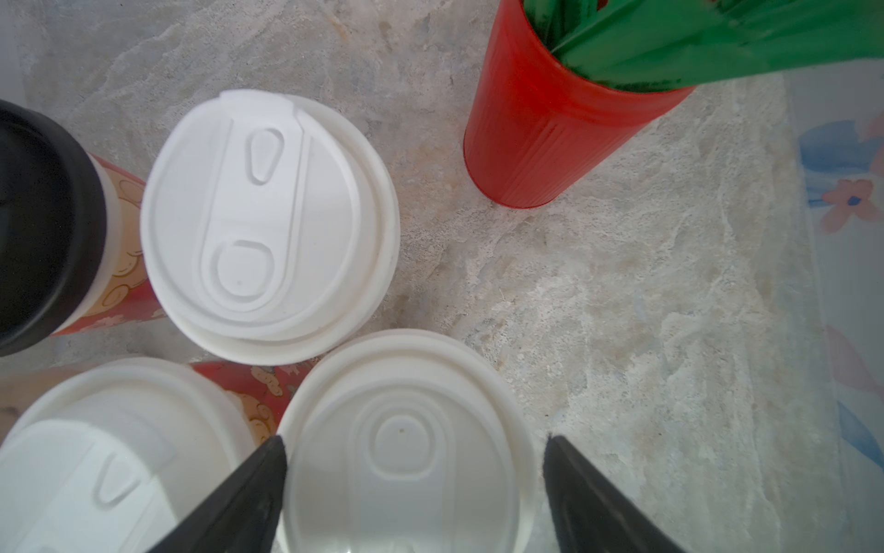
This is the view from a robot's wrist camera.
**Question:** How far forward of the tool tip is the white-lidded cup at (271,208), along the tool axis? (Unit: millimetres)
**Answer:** 35

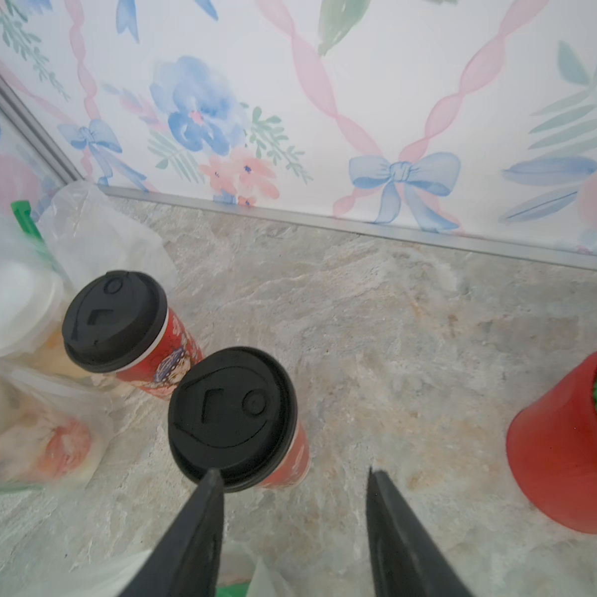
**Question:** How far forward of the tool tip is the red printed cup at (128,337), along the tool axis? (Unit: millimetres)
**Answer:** 162

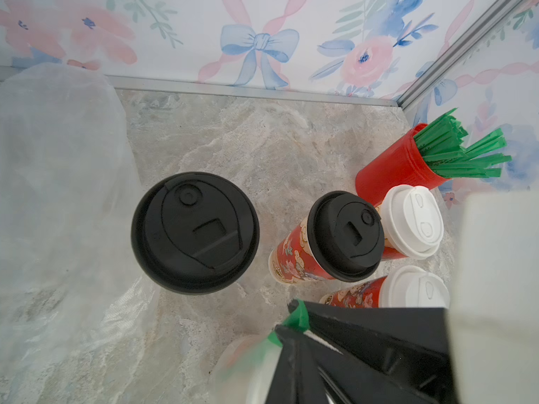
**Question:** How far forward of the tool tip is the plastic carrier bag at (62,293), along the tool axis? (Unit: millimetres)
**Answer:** 128

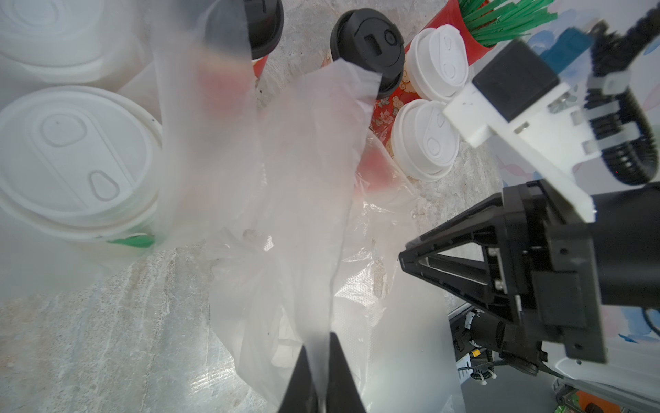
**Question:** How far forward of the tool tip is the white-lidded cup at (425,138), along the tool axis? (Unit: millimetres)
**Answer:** 188

